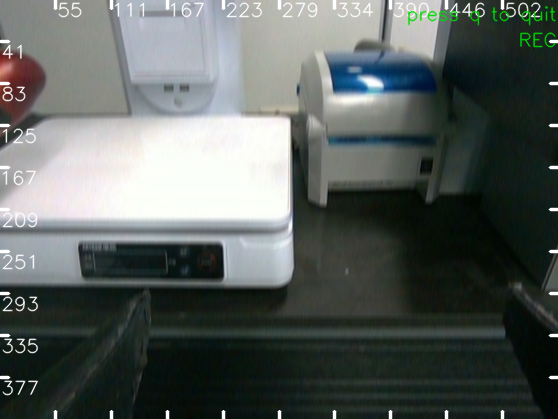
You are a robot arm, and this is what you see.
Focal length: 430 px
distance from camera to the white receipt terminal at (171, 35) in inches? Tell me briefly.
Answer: Its depth is about 23.5 in.
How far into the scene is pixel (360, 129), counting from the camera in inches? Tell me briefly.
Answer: It's about 20.2 in away.
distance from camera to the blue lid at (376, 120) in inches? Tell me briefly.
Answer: Its depth is about 20.0 in.
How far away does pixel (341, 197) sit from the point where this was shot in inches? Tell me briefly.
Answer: Depth: 23.5 in.
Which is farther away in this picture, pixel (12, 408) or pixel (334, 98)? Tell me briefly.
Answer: Looks like pixel (334, 98).
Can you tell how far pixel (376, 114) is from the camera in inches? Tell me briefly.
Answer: About 19.9 in.
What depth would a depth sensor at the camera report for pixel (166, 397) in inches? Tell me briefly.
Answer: Depth: 17.4 in.
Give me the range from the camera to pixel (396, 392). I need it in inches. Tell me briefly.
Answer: It's 17.3 in away.
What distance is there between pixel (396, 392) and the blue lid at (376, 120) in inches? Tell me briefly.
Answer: 11.7 in or so.
